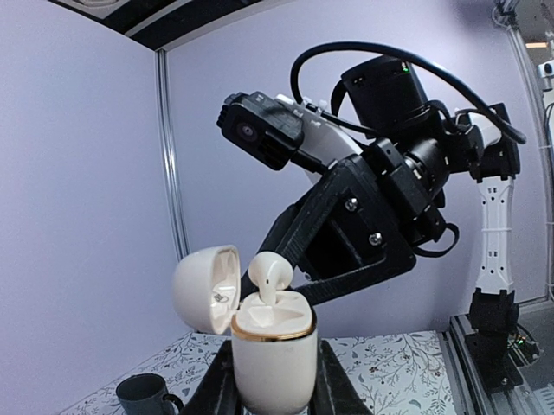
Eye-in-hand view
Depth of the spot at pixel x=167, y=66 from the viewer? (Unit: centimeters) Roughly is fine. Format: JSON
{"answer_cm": 87}
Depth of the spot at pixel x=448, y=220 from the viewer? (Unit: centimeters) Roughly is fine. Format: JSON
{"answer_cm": 61}
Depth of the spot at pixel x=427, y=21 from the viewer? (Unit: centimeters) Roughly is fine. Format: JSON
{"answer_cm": 58}
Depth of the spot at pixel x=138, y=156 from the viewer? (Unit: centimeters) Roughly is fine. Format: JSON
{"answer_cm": 77}
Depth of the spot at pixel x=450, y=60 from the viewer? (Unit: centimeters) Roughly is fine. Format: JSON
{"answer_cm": 57}
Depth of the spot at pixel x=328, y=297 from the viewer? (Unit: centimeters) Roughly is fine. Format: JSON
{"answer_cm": 13}
